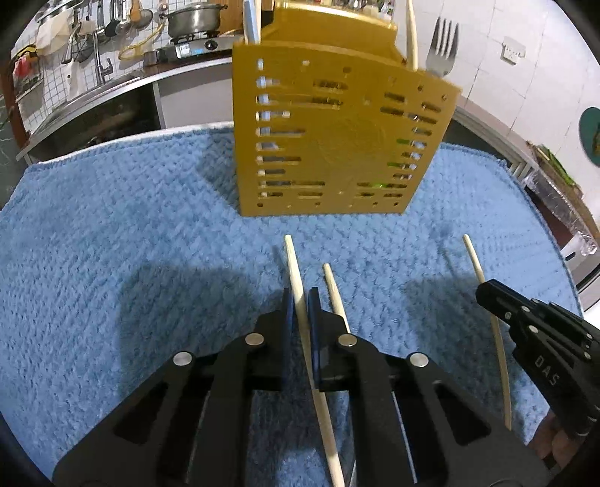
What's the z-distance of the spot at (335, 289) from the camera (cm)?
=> 14.3
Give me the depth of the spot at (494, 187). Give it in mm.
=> 285
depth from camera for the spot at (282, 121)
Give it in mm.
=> 122
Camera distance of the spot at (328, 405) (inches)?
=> 4.1
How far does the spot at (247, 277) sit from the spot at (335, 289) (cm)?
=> 5.7
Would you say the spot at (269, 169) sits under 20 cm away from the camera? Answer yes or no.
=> yes
